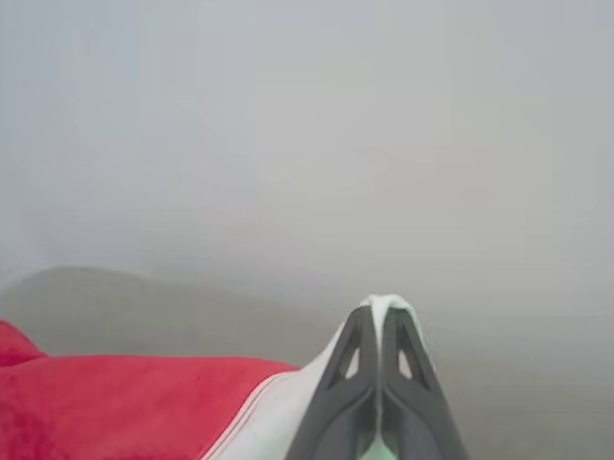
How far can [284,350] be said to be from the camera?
45.3cm

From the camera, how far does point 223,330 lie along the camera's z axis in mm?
493

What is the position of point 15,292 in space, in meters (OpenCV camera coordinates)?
(-0.370, 0.080, 0.632)

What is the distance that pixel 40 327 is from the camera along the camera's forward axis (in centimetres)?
55.6

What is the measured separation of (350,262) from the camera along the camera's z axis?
593mm

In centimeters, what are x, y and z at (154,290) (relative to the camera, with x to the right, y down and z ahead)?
(-17.8, 7.2, 56.9)

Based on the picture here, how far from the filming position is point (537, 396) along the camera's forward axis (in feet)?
1.195

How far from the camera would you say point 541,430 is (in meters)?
0.339

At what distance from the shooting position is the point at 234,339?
1.576 ft

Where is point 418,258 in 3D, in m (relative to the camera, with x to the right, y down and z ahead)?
(0.135, 0.036, 0.542)

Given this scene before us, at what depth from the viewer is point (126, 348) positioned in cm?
49.9

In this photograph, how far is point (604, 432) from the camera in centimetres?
32.9
